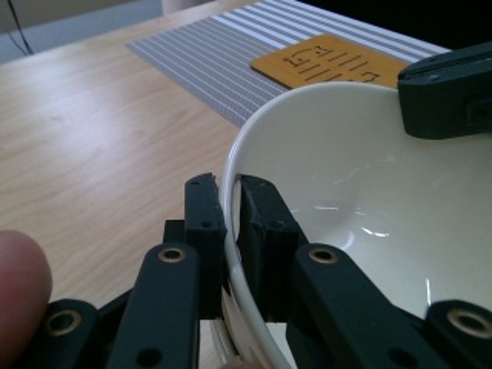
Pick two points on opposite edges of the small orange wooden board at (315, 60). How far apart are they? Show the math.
Actual span ≈ 16.8 cm
Opposite edges: (254, 60), (400, 60)
Apparent span = 400 - 254 = 146 px
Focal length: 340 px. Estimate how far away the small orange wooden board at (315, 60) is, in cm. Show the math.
Distance = focal length · actual span / apparent span = 340 · 16.8 / 146 = 39.1 cm
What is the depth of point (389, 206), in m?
0.168
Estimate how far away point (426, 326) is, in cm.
5.7
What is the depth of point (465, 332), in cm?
5.4
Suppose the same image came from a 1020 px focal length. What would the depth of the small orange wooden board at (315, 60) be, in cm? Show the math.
Distance = focal length · actual span / apparent span = 1020 · 16.8 / 146 = 117.4 cm
